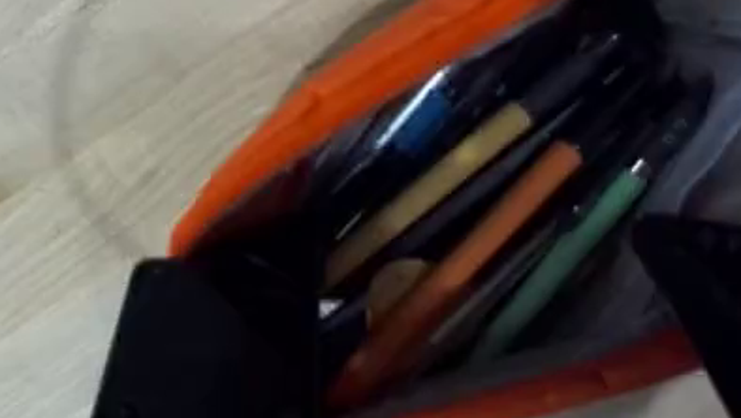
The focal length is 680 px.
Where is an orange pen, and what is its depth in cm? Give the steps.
Pixel: (382, 358)
Edges: (337, 407), (644, 74)
Span in the image = √((644 - 337)² + (407 - 74)²) = 453 px
Real span ≈ 14.0 cm
Depth = focal length × real span / span in the image = 680 × 14.0 / 453 = 21.0 cm
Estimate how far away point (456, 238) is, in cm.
22.4
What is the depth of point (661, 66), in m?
0.206
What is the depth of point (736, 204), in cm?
20.2
